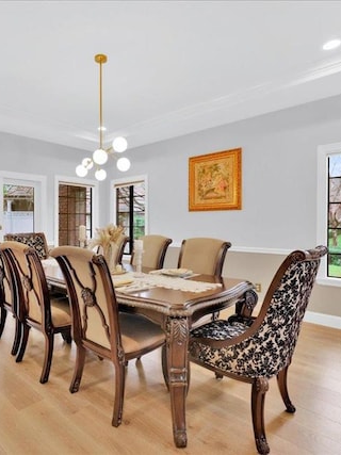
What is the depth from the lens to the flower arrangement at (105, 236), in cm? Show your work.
Edges: (89, 244), (125, 231)
Actual size across the view ≈ 30.7 cm
Apparent size = √((125 − 89)² + (244 − 231)²) = 38 px
Focal length ≈ 310 px
Depth = focal length × actual size ÷ apparent size = 310 × 30.7 ÷ 38 = 250.4 cm
